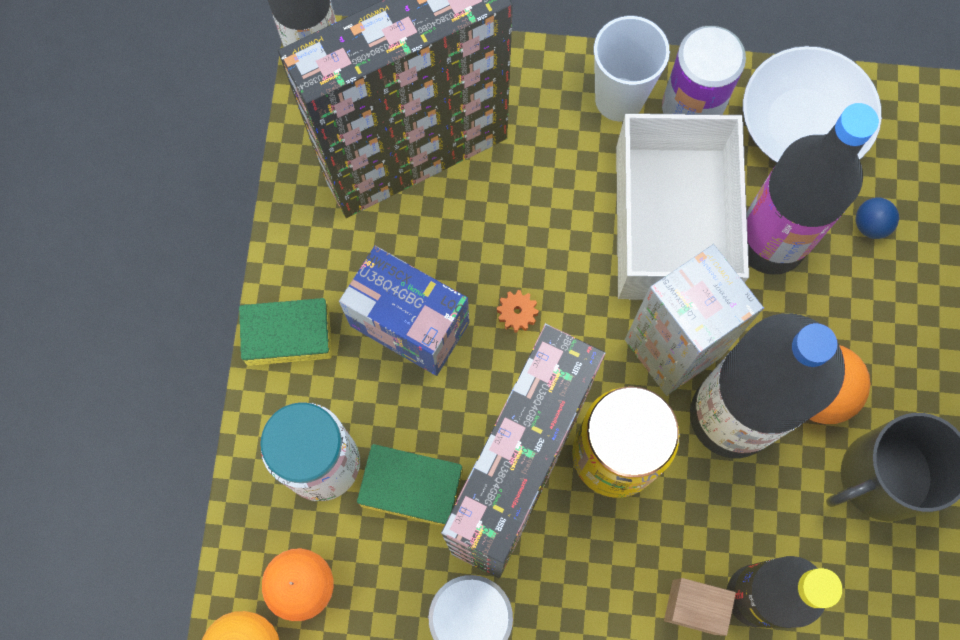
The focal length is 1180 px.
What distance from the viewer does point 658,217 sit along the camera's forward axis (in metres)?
1.235

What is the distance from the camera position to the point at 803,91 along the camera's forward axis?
126.9 cm

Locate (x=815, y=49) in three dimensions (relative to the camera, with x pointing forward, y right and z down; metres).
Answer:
(1.246, 0.356, -0.287)

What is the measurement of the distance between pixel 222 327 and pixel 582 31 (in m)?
0.765

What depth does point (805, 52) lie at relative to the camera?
124.9 cm

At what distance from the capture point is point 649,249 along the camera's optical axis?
1.226 metres

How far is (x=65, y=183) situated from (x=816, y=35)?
125.5 cm

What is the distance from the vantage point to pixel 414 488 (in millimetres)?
1133

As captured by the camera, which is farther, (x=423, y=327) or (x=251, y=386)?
(x=251, y=386)

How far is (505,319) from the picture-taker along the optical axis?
3.937 ft

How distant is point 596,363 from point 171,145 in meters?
1.205

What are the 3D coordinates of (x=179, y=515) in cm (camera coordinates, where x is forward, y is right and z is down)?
(176.0, -45.0, 29.3)

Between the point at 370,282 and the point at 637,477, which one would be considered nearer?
the point at 637,477

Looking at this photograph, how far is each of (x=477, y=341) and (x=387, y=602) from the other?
27.5 centimetres

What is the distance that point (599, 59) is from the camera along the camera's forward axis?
1.207 metres

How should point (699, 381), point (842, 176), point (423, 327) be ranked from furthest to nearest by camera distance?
point (699, 381), point (423, 327), point (842, 176)

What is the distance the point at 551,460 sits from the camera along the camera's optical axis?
0.891 metres
